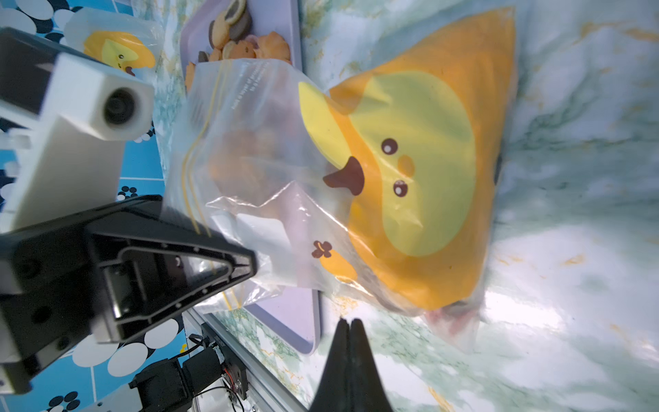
Query: Estimate the distance that separates pixel (471, 347) and pixel (528, 396). Use mm.
Result: 33 millimetres
Query: In the actual world, pixel (340, 44) is how far from pixel (71, 317)? Use mm.
Result: 226 millimetres
Query: Depth estimate for pixel (229, 74), please. Use mm.
Result: 139 millimetres
Query: Can you tell how far pixel (340, 44) is from the camera? Use mm.
Result: 176 millimetres
Query: What's the distance from my viewpoint to pixel (550, 127)? Use mm.
Result: 110 millimetres
